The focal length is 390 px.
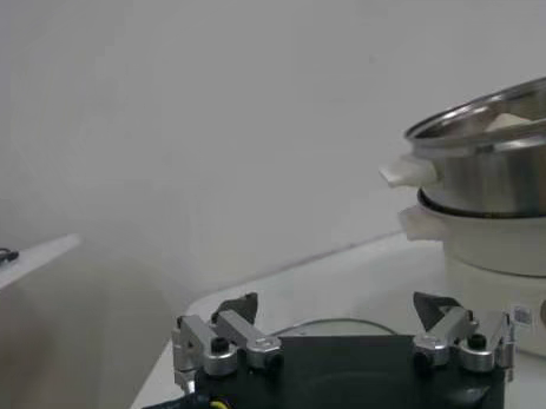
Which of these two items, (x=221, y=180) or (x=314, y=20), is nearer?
(x=314, y=20)

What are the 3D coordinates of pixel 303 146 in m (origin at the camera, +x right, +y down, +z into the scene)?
(0.058, -0.106, 0.711)

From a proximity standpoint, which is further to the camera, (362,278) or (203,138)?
(203,138)

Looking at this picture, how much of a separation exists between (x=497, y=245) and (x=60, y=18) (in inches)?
29.63

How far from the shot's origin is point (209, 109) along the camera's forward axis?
2.328 ft

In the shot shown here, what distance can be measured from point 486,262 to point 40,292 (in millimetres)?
824

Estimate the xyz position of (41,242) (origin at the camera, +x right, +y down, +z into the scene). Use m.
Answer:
(-0.440, 0.073, 0.792)

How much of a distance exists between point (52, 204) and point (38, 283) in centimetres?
16.9

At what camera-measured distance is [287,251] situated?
760mm

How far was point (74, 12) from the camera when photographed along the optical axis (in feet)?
2.263

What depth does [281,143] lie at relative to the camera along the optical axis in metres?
0.713

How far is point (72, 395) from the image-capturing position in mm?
871

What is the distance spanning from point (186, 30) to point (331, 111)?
0.284 meters

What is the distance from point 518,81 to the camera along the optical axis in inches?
25.72

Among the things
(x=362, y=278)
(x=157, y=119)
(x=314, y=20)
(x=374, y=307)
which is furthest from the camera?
(x=157, y=119)

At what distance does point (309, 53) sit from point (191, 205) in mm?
351

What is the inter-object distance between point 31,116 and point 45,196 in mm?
146

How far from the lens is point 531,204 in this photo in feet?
0.895

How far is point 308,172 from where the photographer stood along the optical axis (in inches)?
28.40

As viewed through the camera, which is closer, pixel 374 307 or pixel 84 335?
pixel 374 307

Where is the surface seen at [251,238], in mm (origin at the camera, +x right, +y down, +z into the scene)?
(-39, 66, 759)

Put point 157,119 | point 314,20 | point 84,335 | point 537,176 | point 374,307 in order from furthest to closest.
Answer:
point 84,335 > point 157,119 > point 314,20 > point 374,307 > point 537,176

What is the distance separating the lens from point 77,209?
0.772 meters
